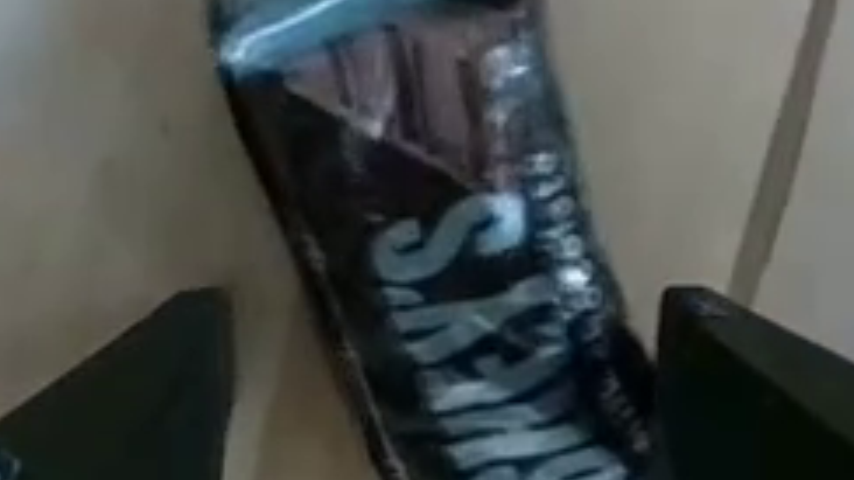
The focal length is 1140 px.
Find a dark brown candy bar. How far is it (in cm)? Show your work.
Position in the image: (474, 380)
Endpoints: (353, 402), (624, 305)
Span in pixels = sqrt((624 - 353)**2 + (402 - 305)**2) = 288 px
Physical span ~ 2.6 cm
Distance from the camera = focal length * physical span / span in pixels = 1140 * 2.6 / 288 = 10.3 cm
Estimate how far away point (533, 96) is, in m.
0.098
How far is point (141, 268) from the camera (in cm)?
10.6
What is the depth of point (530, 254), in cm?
9.9
